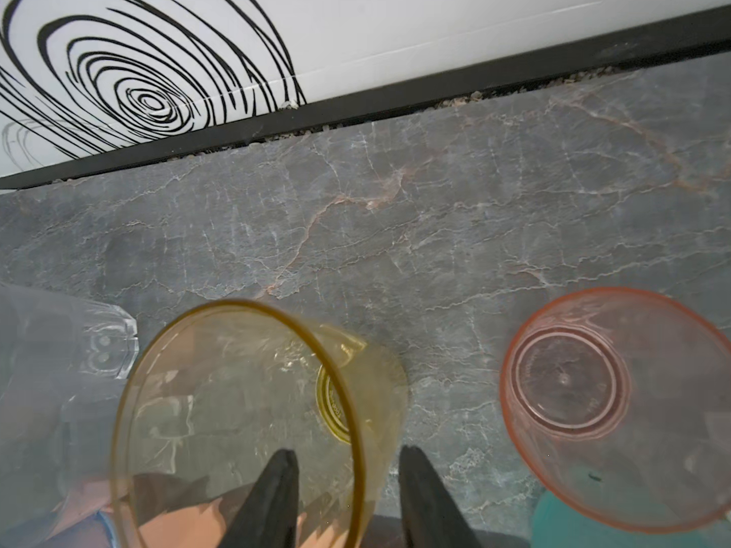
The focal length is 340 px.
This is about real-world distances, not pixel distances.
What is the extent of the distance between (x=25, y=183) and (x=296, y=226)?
15.55 inches

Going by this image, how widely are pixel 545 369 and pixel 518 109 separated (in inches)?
5.96

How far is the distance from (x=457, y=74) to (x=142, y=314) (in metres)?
0.32

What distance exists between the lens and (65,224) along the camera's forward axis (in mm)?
340

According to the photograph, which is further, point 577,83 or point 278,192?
point 278,192

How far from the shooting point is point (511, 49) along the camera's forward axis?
0.813ft

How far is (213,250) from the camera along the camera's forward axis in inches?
10.91

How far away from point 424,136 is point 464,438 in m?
0.18

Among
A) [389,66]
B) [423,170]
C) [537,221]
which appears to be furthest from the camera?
[389,66]

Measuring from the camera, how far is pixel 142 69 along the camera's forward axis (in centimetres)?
27.2

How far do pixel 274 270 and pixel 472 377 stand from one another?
0.15m

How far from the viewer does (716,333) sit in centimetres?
17.4

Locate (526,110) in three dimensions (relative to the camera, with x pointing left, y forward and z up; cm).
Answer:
(-10.1, 22.2, 9.8)

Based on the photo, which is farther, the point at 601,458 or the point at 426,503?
the point at 601,458

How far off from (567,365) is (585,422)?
0.03 meters

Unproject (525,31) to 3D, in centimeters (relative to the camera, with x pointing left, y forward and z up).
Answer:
(-10.7, 23.4, 15.3)

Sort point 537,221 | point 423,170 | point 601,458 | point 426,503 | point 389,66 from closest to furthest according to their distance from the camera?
point 426,503, point 601,458, point 537,221, point 423,170, point 389,66

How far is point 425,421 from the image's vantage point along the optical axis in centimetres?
21.0

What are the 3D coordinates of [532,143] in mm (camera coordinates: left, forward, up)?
(-103, 218, 76)

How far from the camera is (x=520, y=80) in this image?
23.9 cm

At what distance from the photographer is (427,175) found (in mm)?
234

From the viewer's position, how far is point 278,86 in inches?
11.23

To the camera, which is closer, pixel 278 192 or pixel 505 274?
pixel 505 274
